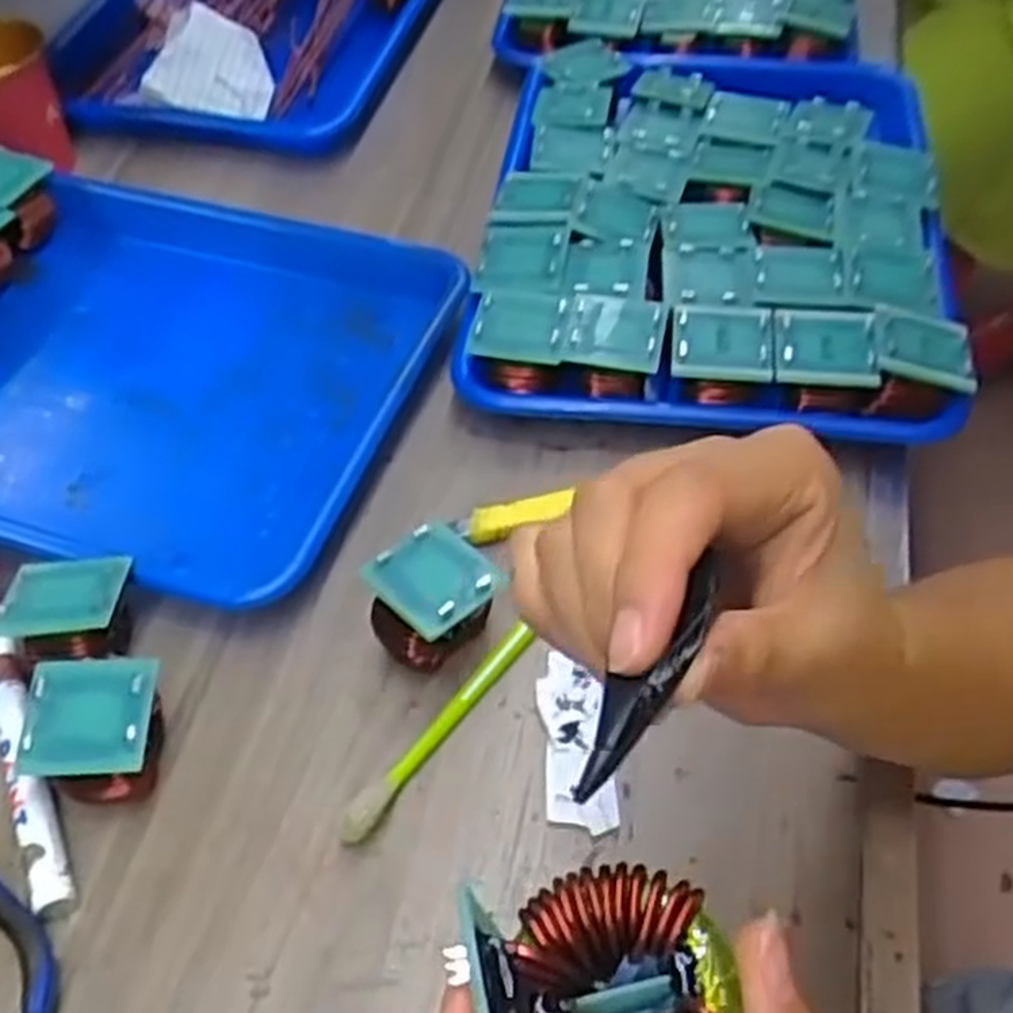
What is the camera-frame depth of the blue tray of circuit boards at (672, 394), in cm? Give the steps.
Edge pixels: (465, 308), (957, 308)
True size across the view ≈ 27.6 cm
Size in pixels = 957 - 465 = 492 px
Focal length ≈ 1040 px
Depth = focal length × true size / size in pixels = 1040 × 27.6 / 492 = 58.3 cm
